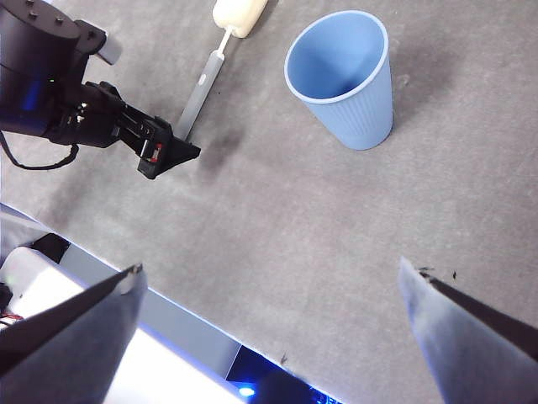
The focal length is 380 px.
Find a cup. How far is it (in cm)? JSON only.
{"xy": [337, 69], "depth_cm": 35.5}
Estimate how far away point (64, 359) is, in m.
0.085
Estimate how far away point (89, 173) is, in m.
0.542
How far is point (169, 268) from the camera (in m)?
0.428
